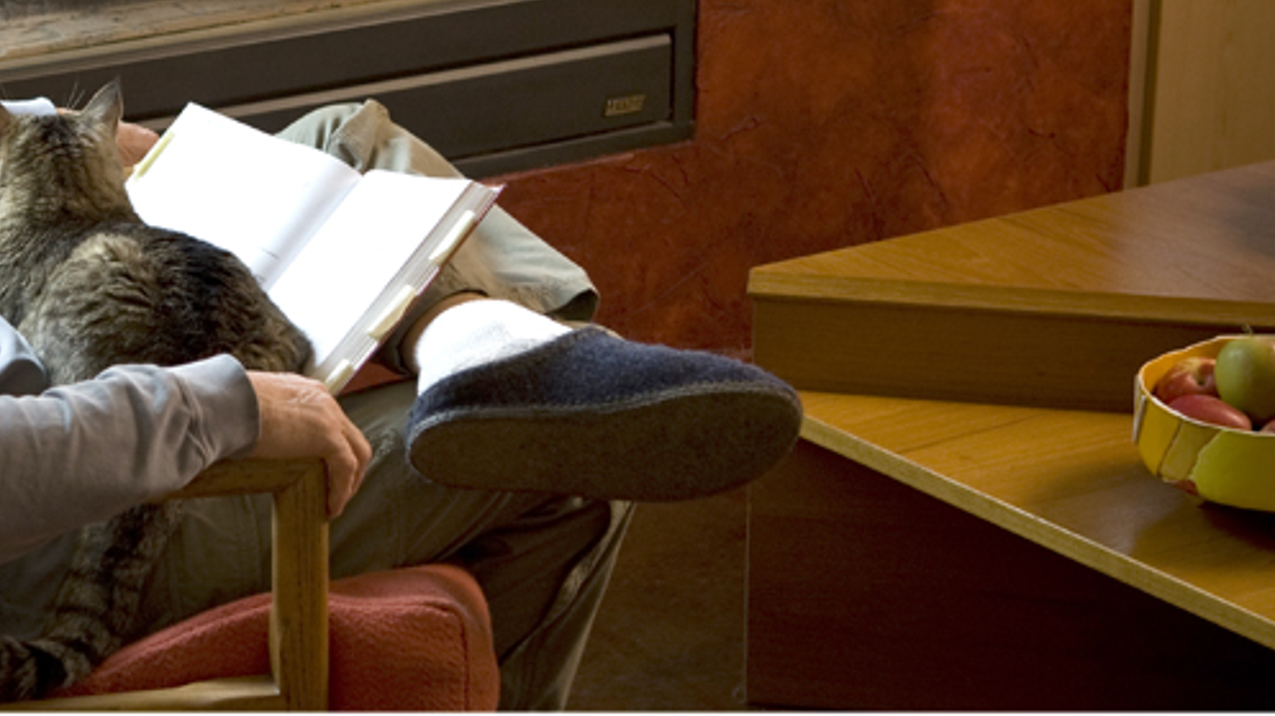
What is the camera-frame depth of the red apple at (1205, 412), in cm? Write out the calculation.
Edge pixels: (1168, 401), (1253, 425)
True size across the line of sight: about 7.8 cm
Size in pixels = sqrt((1253 - 1168)^2 + (425 - 401)^2) = 88 px
Focal length: about 4450 px
Depth = focal length * true size / size in pixels = 4450 * 7.8 / 88 = 394.4 cm
